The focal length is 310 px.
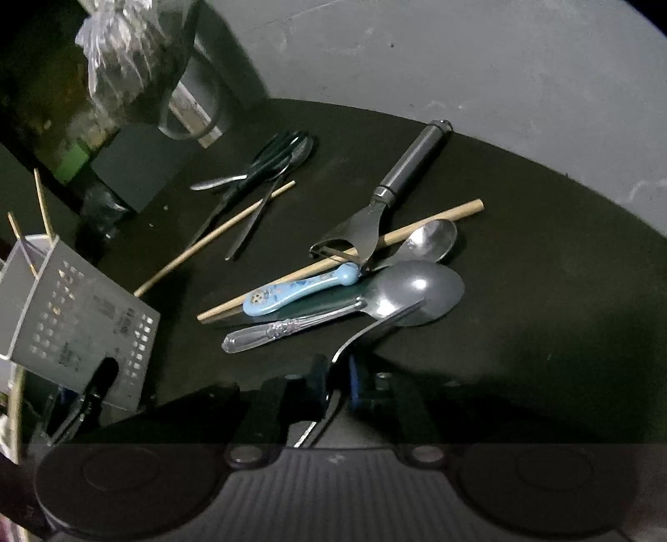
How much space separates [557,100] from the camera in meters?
0.129

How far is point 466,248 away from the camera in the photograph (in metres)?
0.176

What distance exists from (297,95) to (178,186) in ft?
0.808

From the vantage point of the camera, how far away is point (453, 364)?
0.480ft

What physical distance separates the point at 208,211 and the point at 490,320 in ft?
1.060

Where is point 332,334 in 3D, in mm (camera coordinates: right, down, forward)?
(-2, 28, 185)

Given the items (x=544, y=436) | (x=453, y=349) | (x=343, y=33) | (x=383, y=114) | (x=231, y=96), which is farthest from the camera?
(x=231, y=96)

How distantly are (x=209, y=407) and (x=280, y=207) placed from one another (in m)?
0.232

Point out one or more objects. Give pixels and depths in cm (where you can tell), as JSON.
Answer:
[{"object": "long wooden chopstick", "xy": [445, 216], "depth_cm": 18.6}, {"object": "moulded handle", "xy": [277, 330], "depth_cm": 19.4}, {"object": "slim curved metal handle", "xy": [350, 340]}, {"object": "dark tabletop", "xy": [542, 292], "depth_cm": 14.1}, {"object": "pale blue patterned plastic handle", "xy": [300, 290], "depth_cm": 19.8}, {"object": "black-handled metal peeler", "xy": [396, 188], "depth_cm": 20.8}]

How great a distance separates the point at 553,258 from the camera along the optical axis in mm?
147

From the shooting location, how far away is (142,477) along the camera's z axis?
0.131ft

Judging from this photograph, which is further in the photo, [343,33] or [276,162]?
[276,162]

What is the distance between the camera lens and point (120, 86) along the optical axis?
1.003 ft

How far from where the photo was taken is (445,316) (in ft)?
0.528

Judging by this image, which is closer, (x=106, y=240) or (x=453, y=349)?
(x=453, y=349)

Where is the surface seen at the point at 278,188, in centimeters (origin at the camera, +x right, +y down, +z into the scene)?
(-5.8, -10.0, 29.4)

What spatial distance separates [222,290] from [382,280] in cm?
14.7

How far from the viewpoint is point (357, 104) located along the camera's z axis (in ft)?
1.063
